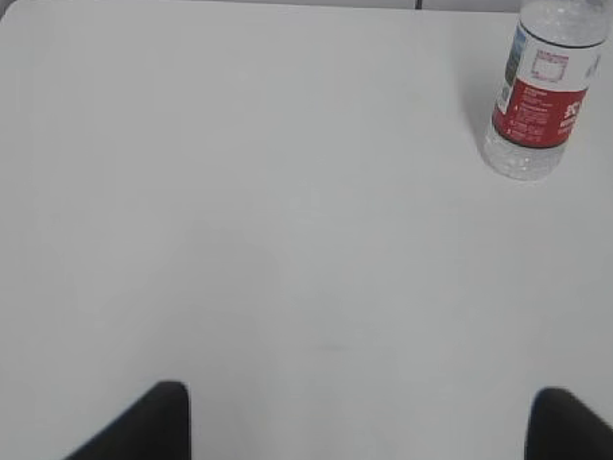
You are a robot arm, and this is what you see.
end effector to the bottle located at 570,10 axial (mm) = 344
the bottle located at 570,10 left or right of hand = right
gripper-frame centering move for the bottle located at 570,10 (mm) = 132 to the right, 57 up
